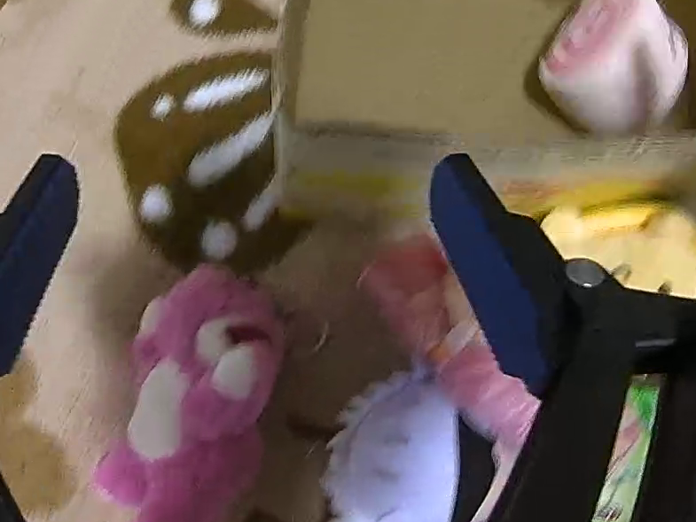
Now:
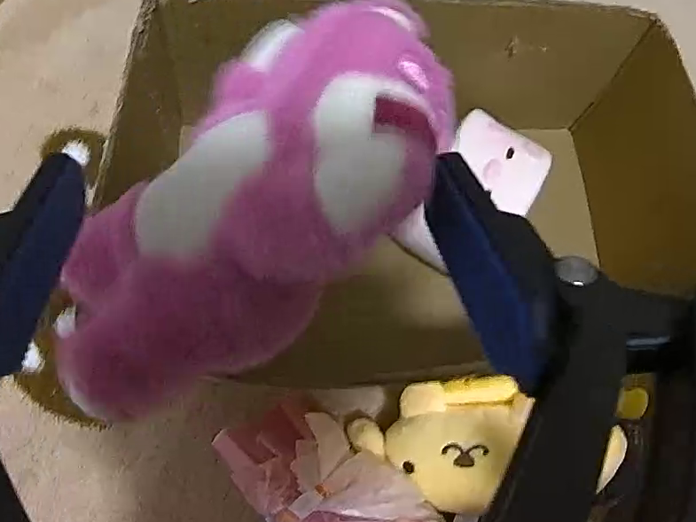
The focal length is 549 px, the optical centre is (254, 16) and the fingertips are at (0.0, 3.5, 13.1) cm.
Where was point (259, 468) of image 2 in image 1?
[407, 302]
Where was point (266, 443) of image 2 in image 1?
[411, 275]
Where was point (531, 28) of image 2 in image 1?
out of view
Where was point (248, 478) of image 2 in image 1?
[397, 313]
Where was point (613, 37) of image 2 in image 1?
out of view
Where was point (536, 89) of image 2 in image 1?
out of view
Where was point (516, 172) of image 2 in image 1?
[631, 10]
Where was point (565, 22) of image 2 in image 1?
out of view
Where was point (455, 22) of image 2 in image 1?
out of view
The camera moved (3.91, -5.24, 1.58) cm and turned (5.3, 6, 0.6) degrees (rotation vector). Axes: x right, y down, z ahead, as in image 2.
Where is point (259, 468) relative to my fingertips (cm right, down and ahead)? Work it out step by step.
Same point in image 1: (407, 302)
Lens distortion: too large to triangulate
Depth by eye ≈ 16.0 cm
Right of the camera ≈ 0.2 cm
Down from the camera ≈ 17.7 cm
Offset = (right, down, depth) − fingertips = (0.2, 17.7, 16.0) − (0.0, 3.5, 13.1) = (0.2, 14.2, 2.9) cm
Between the fingers? no
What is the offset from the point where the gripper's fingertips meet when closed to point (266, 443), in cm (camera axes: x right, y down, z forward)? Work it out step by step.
Same point in image 1: (411, 275)
Lens distortion: too large to triangulate
Depth by eye ≈ 17.1 cm
Right of the camera ≈ 0.5 cm
Down from the camera ≈ 17.2 cm
Offset = (right, down, depth) − fingertips = (0.5, 17.2, 17.1) − (0.0, 3.5, 13.1) = (0.5, 13.7, 4.0) cm
Between the fingers? no
